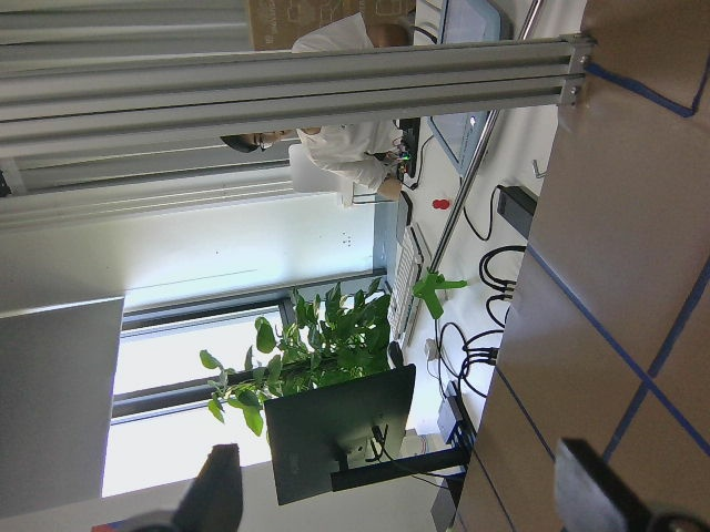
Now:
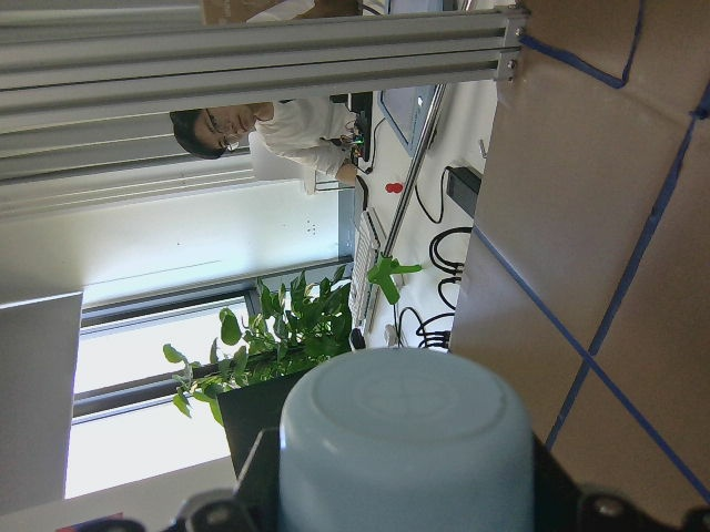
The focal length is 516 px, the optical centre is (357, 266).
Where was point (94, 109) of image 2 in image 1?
[185, 131]
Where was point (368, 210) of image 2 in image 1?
[412, 224]
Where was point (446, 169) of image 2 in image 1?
[497, 187]
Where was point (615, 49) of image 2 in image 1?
[684, 78]
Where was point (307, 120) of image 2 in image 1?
[353, 134]
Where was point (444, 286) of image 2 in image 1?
[492, 303]
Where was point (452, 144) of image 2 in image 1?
[503, 163]
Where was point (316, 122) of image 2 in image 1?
[361, 137]
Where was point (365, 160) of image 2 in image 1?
[411, 176]
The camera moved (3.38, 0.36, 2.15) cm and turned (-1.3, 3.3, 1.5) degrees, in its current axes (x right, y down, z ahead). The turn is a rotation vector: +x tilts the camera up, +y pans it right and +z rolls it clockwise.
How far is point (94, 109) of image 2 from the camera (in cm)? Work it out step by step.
Same point in image 1: (185, 131)
Lens distortion: small
Corrected for the turn = (185, 131) rotated by (1.3, -3.3, -1.5) degrees = (146, 120)
Shift in x = 146 - 94 = 52 px
Pixels from centre = 146 - 357 = -211 px
Depth = (focal length × move right - pixels from centre × move ahead) / shift = (516 × 3.38 - (-211) × 2.15) / 52 = (1744.08 - (-453.65)) / 52 = 2197.73 / 52 = 42.3 cm
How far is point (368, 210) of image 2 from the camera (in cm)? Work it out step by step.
Same point in image 1: (412, 224)
Lens distortion: small
Corrected for the turn = (412, 224) rotated by (1.3, -3.3, -1.5) degrees = (381, 211)
Shift in x = 381 - 368 = 13 px
Pixels from centre = 381 - 357 = 24 px
Depth = (focal length × move right - pixels from centre × move ahead) / shift = (516 × 3.38 - 24 × 2.15) / 13 = (1744.08 - 51.6) / 13 = 1692.48 / 13 = 130.2 cm
